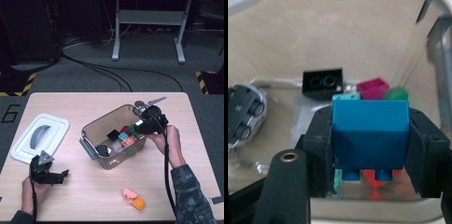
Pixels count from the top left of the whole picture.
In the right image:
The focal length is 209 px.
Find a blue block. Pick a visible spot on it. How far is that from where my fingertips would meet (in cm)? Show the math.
Where the fingertips would meet: pixel (365, 121), depth ≈ 11.2 cm
Blue block: pixel (370, 131), depth ≈ 8.6 cm
Forward = object depth - fingertip depth = 8.6 - 11.2 = -2.6 cm
Right of the fingertips ≈ 0.0 cm
Down from the fingertips ≈ 0.3 cm
Distance = sqrt(forward^2 + right^2 + down^2) = sqrt((-2.6)^2 + 0.0^2 + 0.3^2) = 2.6 cm
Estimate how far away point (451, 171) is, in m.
0.067
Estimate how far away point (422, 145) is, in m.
0.073
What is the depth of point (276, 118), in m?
0.257
